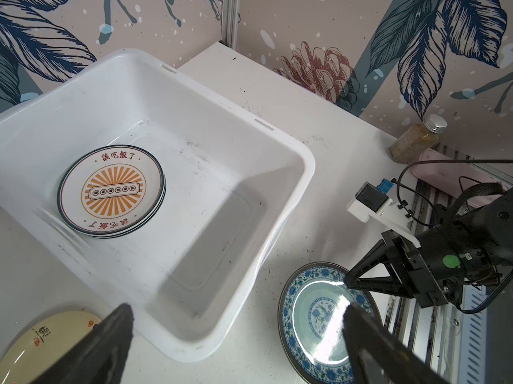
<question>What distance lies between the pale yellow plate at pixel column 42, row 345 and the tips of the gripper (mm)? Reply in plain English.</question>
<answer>Around 387 mm to the pale yellow plate at pixel column 42, row 345.</answer>
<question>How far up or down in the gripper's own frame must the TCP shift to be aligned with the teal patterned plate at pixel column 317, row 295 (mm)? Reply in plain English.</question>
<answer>The up/down offset of the teal patterned plate at pixel column 317, row 295 from the tool axis, in the end effector's frame, is 194 mm down.</answer>
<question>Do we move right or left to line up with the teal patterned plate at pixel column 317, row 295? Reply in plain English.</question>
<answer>The answer is right.</answer>
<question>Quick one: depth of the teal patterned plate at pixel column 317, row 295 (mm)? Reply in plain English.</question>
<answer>328 mm from the camera.</answer>
